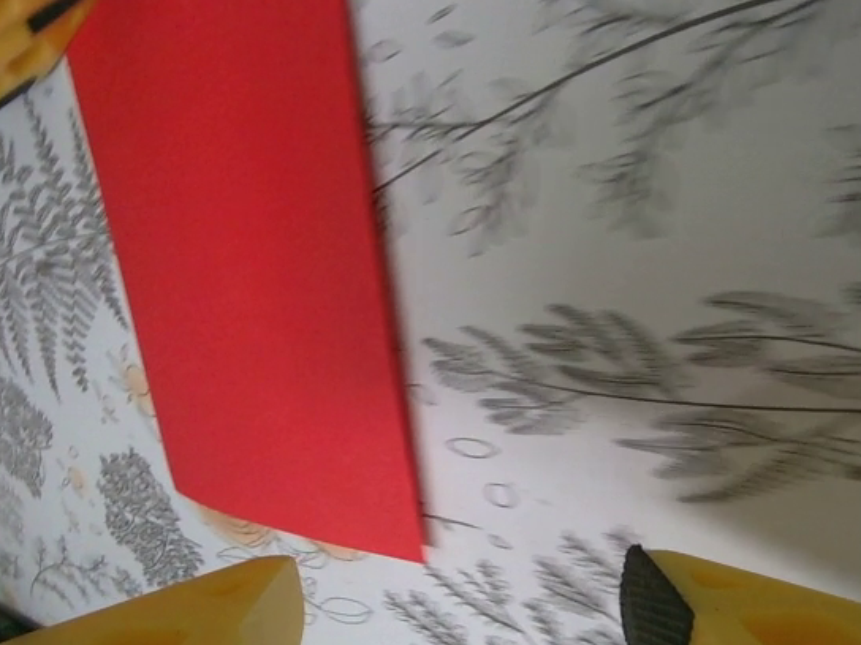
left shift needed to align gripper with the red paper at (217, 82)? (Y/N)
Y.
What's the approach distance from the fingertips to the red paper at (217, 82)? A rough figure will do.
0.07m.
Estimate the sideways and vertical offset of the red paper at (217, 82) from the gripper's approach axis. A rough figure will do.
0.05m to the left and 0.07m up.
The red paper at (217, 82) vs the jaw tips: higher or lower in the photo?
Higher.
